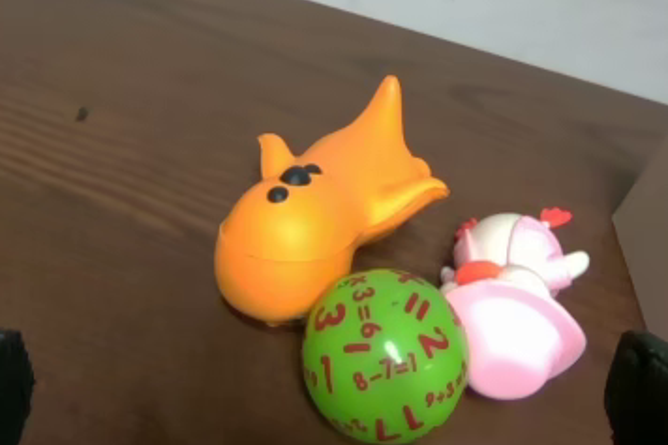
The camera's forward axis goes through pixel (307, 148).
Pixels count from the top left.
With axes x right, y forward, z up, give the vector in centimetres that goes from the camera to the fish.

(0.2, 25.5, -2.2)

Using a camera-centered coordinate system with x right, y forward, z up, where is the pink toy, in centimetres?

(8.5, 25.3, -6.6)

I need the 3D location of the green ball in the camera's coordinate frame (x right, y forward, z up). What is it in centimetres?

(2.6, 21.3, -7.4)

